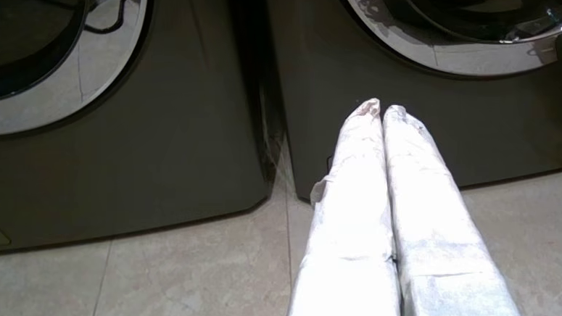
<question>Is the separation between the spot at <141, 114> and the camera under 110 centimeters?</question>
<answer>yes</answer>
